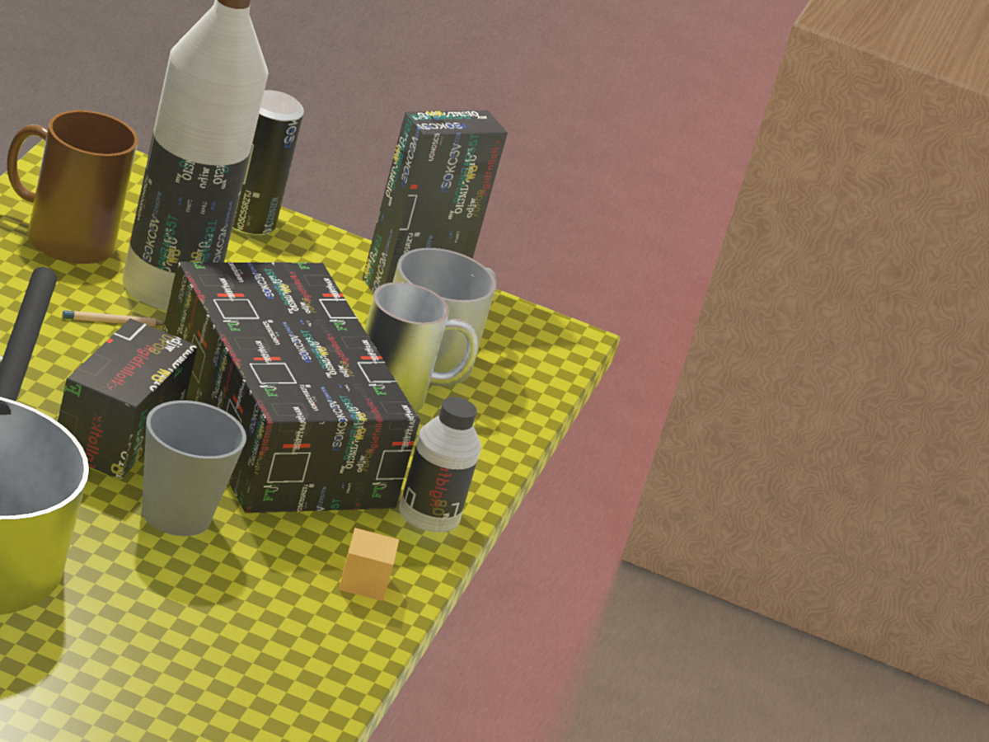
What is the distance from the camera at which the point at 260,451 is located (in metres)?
2.70

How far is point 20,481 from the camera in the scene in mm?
2647

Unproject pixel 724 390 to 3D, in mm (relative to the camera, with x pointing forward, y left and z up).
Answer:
(4075, -285, -24)

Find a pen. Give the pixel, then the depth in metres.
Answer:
[109, 317], 2.931 metres

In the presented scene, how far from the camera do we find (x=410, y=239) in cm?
305.4

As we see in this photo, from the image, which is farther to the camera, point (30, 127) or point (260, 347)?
point (30, 127)

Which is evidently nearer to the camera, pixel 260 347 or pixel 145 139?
pixel 260 347

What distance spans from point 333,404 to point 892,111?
1.30 meters

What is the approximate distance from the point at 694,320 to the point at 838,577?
2.512 feet

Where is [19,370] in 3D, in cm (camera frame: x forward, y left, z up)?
(265.0, 38.3, 0.0)

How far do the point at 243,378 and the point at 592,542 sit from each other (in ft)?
5.14

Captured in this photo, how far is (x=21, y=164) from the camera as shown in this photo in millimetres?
3137

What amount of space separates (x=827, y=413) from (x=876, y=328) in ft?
0.45

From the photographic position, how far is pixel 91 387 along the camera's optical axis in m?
2.70

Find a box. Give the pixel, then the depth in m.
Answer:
[293,385], 2.745 m

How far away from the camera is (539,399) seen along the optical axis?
300.4 cm

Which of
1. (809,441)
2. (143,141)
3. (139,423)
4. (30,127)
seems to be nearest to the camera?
(139,423)

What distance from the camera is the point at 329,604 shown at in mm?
2656

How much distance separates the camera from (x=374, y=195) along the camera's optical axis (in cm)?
489.9
